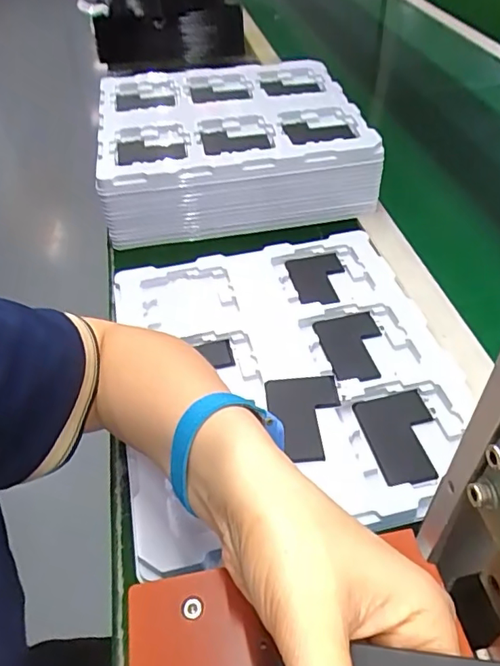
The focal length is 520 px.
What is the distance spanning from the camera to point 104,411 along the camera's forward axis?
1.158 feet

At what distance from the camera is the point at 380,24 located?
1284 mm

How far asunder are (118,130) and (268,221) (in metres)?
0.212

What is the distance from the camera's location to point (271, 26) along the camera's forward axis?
1.658m

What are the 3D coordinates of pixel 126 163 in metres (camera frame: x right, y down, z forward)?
(-0.137, -0.187, 0.579)

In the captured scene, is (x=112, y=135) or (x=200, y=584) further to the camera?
(x=112, y=135)

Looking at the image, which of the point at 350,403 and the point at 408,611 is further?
the point at 350,403

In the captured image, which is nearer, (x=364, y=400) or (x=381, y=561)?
(x=381, y=561)

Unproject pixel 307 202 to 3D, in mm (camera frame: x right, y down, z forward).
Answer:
(68, -153, 617)

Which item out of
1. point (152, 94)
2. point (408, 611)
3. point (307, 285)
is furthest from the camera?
point (152, 94)

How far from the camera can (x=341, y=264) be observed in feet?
1.849

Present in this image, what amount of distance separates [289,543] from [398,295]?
374 mm

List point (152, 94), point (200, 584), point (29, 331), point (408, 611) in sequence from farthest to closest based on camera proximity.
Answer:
point (152, 94)
point (29, 331)
point (200, 584)
point (408, 611)

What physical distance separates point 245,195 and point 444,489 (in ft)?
1.462

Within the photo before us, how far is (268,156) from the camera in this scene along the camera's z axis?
580 millimetres

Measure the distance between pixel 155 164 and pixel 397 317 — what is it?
1.011 ft

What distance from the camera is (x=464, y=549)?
22.7cm

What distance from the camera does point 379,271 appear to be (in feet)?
1.777

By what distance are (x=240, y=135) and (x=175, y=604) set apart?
54.9 centimetres

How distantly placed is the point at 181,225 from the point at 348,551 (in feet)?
1.588

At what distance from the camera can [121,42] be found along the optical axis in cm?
101.2

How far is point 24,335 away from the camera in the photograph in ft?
0.998

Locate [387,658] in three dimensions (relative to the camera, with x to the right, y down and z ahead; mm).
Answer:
(44, 104, 168)
